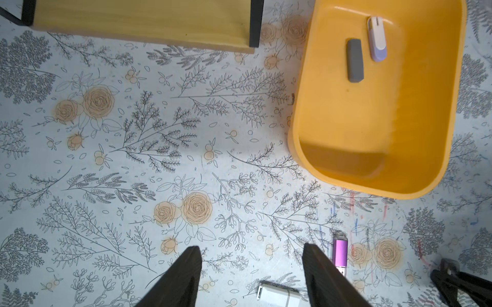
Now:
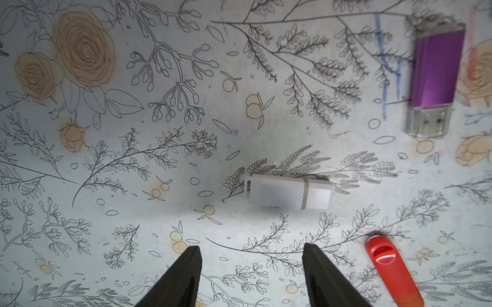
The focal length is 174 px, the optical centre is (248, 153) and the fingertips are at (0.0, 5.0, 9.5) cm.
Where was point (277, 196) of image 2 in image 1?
[273, 298]
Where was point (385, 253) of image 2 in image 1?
out of view
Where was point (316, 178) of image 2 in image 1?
[293, 290]
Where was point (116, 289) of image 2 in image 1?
out of view
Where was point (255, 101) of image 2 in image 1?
[270, 247]
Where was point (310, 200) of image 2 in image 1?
[289, 303]
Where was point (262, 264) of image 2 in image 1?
out of view
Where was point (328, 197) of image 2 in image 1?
[298, 302]
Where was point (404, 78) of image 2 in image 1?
[330, 250]
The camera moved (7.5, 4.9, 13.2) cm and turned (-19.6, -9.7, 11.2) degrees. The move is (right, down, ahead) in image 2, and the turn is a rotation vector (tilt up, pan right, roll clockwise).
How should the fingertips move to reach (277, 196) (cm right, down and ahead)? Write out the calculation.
Same point in image 1: (273, 298)
Lens distortion: small
With the camera's turn undone = (273, 298) rotated by (19.6, 9.7, -11.2) degrees = (316, 213)
Disparity in x = 316 - 277 = 39 px
Pixels from centre = 316 - 248 = 68 px
Depth = (focal length · move right - pixels from centre · move ahead) / disparity = (174 · 7.5 - 68 · 13.2) / 39 = (1305 - 897.6) / 39 = 407.4 / 39 = 10.4 cm
Right of the camera = (x - centre x) · depth / focal length = (277 - 248) · 10.4 / 174 = 1.7 cm
Down from the camera = (y - centre y) · depth / focal length = (196 - 153) · 10.4 / 174 = 2.6 cm
Offset = (right, down, depth) - fingertips = (1.7, 2.6, 10.4) - (0.0, 5.0, 9.5) = (1.7, -2.4, 0.9) cm
Between the fingers? no
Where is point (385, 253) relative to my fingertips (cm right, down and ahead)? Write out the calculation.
Same point in image 1: out of view, so can't triangulate
Depth by eye ≈ 11.0 cm
Right of the camera ≈ 8.7 cm
Down from the camera ≈ 5.9 cm
Offset = (right, down, depth) - fingertips = (8.7, 5.9, 11.0) - (0.0, 5.0, 9.5) = (8.7, 0.9, 1.5) cm
Between the fingers? no
